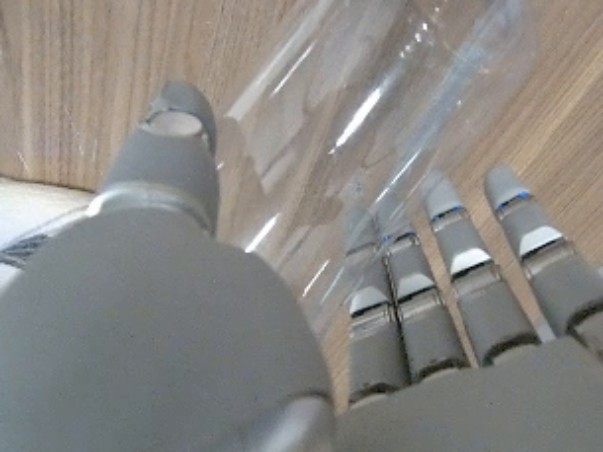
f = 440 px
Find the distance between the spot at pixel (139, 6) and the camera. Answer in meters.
Approx. 0.281m
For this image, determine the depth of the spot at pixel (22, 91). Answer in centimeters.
Approx. 31.4cm
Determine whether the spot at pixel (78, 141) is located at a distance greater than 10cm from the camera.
Yes
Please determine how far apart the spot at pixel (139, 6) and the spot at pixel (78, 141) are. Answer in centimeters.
Approx. 10.0cm
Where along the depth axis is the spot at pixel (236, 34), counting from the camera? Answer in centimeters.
Approx. 29.0cm
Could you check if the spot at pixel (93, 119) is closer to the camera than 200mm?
No
